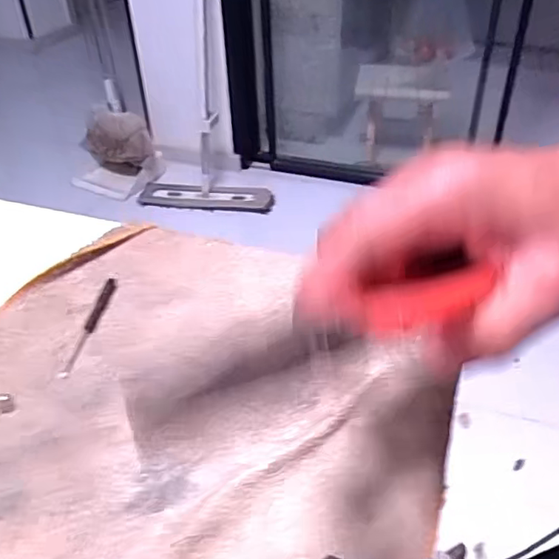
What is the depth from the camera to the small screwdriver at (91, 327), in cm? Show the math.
Edge pixels: (114, 278), (64, 377)
Real span across the line of sight ≈ 7.0 cm
Apparent span = √((114 − 64)² + (377 − 278)²) = 111 px
Focal length ≈ 580 px
Distance = focal length × real span ÷ apparent span = 580 × 7.0 ÷ 111 = 36.6 cm
